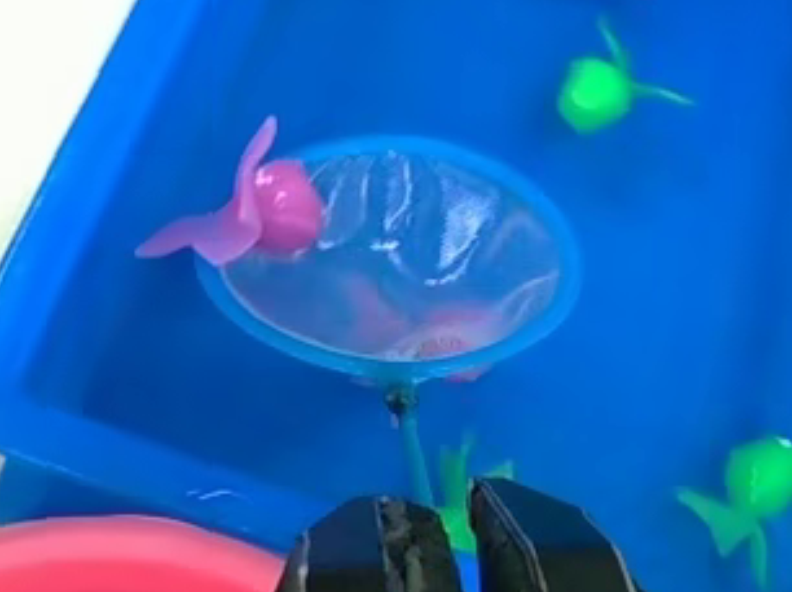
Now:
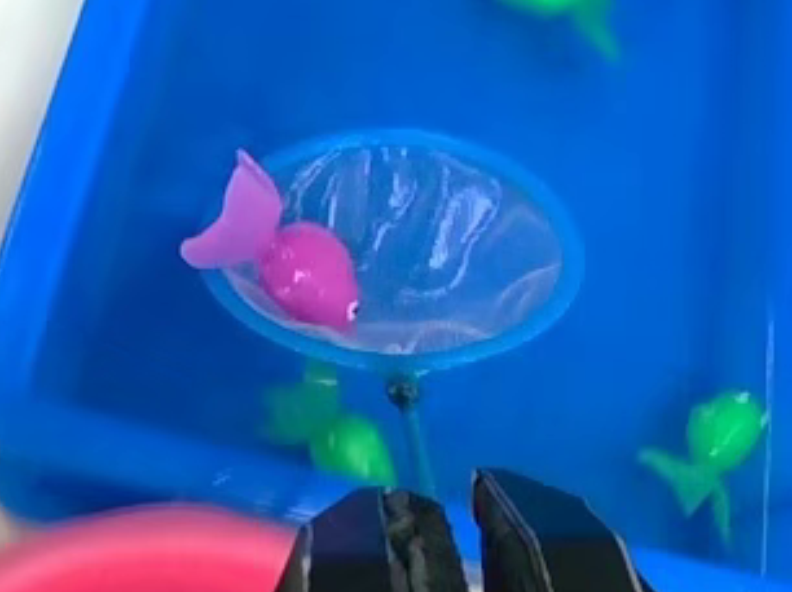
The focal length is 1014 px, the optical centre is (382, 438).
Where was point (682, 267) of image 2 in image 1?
[723, 327]
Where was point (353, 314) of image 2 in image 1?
moved
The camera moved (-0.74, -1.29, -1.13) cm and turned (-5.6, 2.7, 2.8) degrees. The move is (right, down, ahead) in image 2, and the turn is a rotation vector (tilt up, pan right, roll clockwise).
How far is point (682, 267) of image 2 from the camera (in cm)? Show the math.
Same point in image 1: (723, 327)
Lens distortion: small
Corrected for the turn = (723, 327) rotated by (5.6, -2.7, -2.8) degrees = (667, 212)
Parallax in y = 212 - 267 = -55 px
Pixels from centre = 212 - 438 = -226 px
Depth = (focal length * move down - pixels from centre * move ahead) / parallax = (1014 * (-1.29) - (-226) * (-1.13)) / (-55) = (-1308.06 - 255.38) / (-55) = -1563.44 / (-55) = 28.4 cm
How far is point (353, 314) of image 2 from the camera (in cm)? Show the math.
Same point in image 1: it moved, so can't triangulate
Estimated depth: about 20.9 cm
